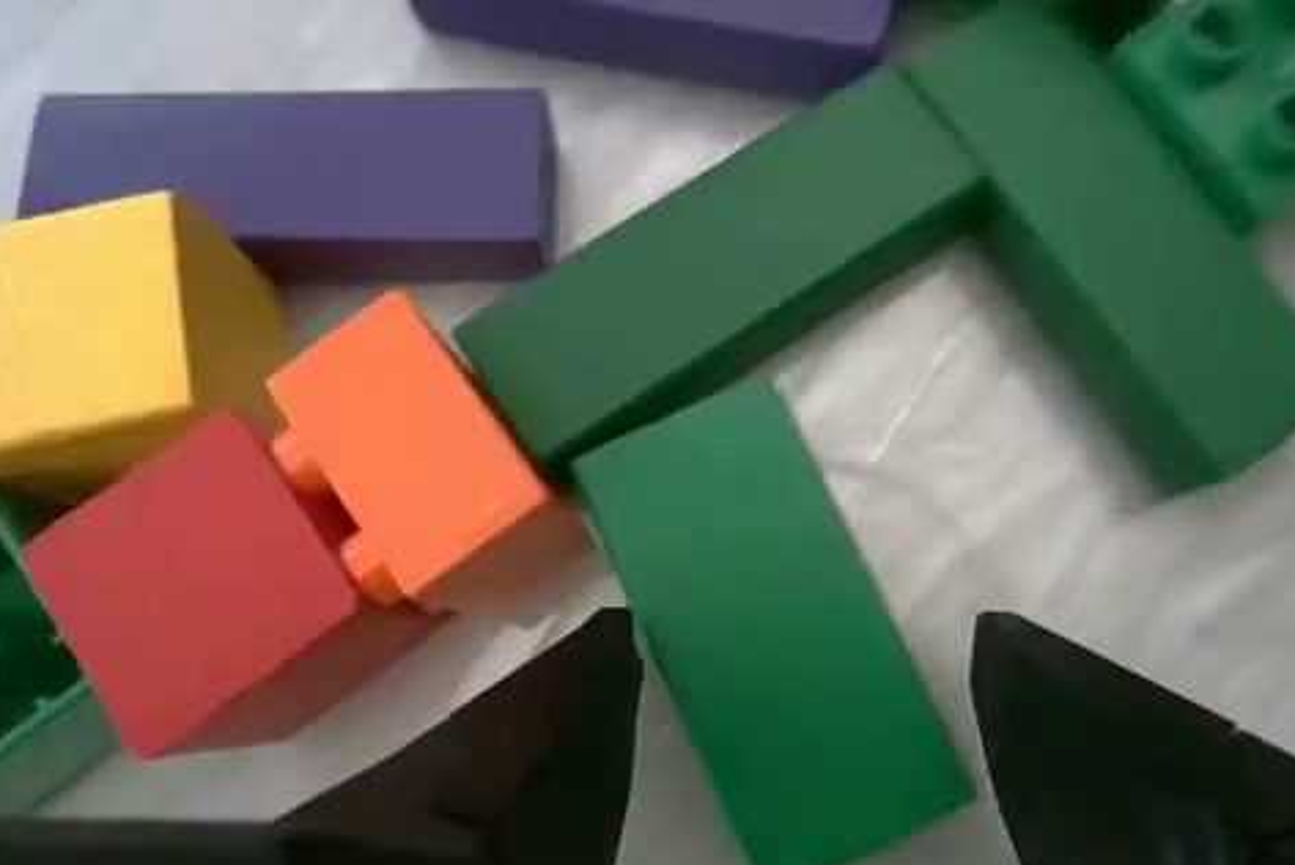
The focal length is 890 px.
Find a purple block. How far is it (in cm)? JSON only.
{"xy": [297, 179], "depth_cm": 13.0}
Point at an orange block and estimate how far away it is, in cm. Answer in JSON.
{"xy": [407, 448], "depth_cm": 10.3}
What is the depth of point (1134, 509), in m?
0.13
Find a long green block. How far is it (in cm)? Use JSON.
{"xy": [769, 638], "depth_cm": 11.5}
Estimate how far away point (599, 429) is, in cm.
12.4
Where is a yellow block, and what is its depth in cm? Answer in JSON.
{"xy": [15, 336], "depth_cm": 11.0}
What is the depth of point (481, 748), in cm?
7.0
